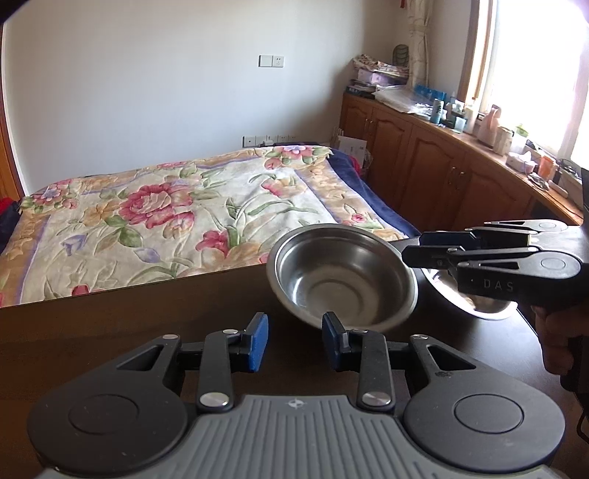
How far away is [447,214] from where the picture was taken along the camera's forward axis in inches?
49.21

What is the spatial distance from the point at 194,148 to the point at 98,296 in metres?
1.745

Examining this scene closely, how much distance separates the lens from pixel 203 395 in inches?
2.40

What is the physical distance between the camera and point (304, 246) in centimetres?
25.4

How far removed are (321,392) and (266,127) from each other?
1.925 metres

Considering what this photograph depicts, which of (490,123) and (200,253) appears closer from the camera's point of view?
(200,253)

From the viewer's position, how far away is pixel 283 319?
0.780ft

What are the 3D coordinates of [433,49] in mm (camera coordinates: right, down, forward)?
(923, -1416, 1298)

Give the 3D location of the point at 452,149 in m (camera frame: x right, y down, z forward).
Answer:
(0.759, -0.529, 1.123)

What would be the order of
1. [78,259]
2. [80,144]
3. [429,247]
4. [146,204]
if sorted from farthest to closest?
[80,144] > [146,204] > [78,259] > [429,247]

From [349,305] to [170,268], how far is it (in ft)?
1.753

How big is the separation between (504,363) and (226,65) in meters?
1.908

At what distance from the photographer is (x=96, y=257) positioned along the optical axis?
2.001 feet

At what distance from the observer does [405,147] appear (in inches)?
55.91

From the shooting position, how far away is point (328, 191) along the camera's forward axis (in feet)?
3.214

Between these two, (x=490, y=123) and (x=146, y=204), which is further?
(x=490, y=123)

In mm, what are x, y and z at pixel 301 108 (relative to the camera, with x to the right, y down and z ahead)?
(28, -1075, 1789)

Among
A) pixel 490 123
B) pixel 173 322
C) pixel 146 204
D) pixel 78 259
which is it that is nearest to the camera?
pixel 173 322

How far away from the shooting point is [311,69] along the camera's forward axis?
160.8 centimetres

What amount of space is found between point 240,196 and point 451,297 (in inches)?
30.71

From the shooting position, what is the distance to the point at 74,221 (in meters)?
0.696

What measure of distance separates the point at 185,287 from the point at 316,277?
12.6cm

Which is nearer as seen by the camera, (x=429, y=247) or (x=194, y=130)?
(x=429, y=247)
